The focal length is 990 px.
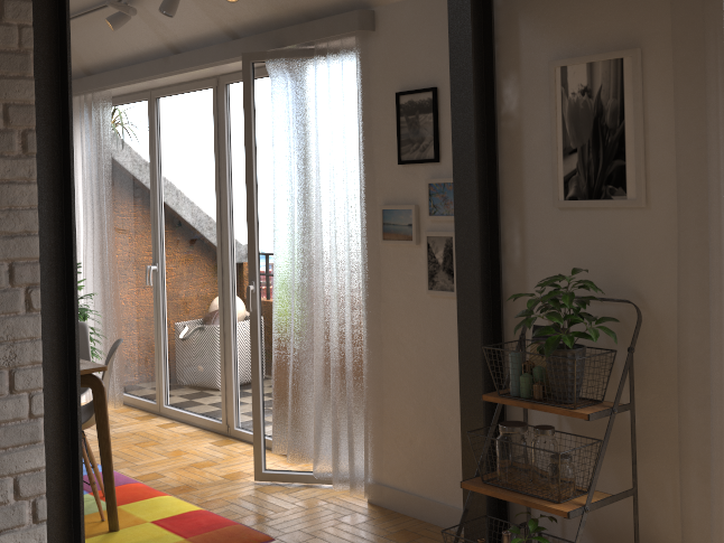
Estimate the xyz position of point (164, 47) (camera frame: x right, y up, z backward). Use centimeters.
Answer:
(-122, 138, -605)

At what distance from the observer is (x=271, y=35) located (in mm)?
5121

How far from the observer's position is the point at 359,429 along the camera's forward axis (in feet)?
15.9

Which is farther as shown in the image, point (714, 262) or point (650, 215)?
point (650, 215)

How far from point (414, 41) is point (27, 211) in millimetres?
2241

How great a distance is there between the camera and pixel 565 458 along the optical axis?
3461mm

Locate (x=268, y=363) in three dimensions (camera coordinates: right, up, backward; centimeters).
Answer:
(-49, -47, -525)

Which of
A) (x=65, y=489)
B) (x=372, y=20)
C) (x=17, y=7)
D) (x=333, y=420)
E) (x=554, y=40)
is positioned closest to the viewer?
(x=17, y=7)

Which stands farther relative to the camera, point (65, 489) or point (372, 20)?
point (372, 20)

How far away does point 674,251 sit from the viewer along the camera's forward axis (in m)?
3.49

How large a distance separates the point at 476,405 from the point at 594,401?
2.00 feet

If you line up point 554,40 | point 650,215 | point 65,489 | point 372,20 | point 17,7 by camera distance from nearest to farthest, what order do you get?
1. point 17,7
2. point 65,489
3. point 650,215
4. point 554,40
5. point 372,20

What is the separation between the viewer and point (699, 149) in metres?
3.35

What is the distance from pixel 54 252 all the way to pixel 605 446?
192cm

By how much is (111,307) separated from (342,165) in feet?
9.06

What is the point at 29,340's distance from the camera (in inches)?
108

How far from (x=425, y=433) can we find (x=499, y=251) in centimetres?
100

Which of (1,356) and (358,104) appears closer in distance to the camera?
(1,356)

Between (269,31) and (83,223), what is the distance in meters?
2.66

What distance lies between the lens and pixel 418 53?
4411mm

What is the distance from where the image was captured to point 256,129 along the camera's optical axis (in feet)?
16.9

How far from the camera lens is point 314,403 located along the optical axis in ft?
16.5

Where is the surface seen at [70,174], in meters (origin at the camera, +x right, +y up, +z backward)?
(-0.85, 0.28, -2.89)
